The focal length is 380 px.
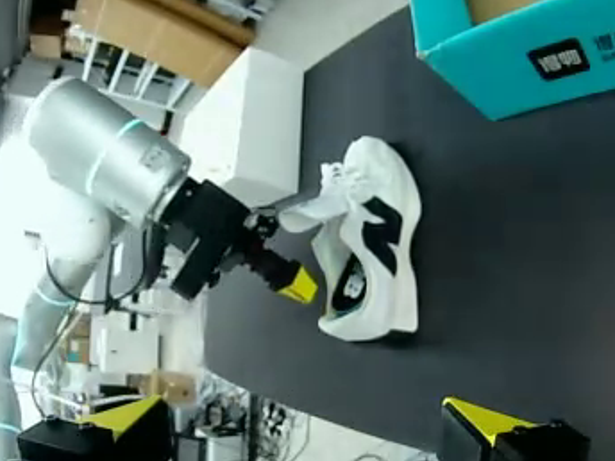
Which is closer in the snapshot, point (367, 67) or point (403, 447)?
point (367, 67)

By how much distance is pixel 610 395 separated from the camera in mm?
249

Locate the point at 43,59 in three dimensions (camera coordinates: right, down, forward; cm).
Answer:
(-382.4, -264.0, 416.3)

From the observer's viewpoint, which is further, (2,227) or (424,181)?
(2,227)

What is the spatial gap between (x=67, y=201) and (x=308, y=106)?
533 mm

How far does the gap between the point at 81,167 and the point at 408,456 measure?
1260mm

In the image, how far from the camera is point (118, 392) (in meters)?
4.032

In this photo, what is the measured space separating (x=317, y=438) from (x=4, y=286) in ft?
14.418

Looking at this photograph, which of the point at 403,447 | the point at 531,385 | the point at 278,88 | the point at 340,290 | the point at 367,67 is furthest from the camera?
the point at 403,447

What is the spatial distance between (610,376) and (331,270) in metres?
0.361

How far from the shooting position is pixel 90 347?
3.691m

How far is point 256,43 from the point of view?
3270mm

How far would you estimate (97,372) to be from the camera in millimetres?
3878

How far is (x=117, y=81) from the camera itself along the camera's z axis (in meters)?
4.781

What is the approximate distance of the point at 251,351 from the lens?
2.529 feet

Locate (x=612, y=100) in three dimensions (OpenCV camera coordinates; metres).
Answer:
(0.330, -0.153, 0.296)

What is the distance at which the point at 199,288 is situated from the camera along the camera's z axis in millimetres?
361

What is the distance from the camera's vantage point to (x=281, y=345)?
0.689m

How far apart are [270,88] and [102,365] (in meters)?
3.688

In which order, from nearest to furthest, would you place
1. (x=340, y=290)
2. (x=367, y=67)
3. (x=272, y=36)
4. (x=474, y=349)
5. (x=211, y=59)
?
(x=474, y=349) → (x=340, y=290) → (x=367, y=67) → (x=272, y=36) → (x=211, y=59)

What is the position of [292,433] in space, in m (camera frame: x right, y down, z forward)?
(-0.079, 1.040, 1.752)

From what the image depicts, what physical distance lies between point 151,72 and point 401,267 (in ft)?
16.644

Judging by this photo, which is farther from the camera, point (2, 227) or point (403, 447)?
point (2, 227)
